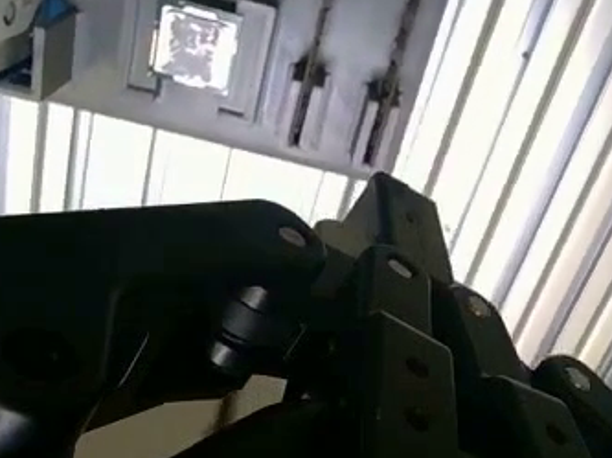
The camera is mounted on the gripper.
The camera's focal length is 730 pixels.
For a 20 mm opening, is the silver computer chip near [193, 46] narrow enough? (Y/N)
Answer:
N
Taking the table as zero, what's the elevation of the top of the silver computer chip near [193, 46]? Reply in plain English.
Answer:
Measured up from the table, the highest point of the silver computer chip near [193, 46] is at 21 mm.
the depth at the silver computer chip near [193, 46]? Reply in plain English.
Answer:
Measured from the camera, the silver computer chip near [193, 46] is 323 mm away.
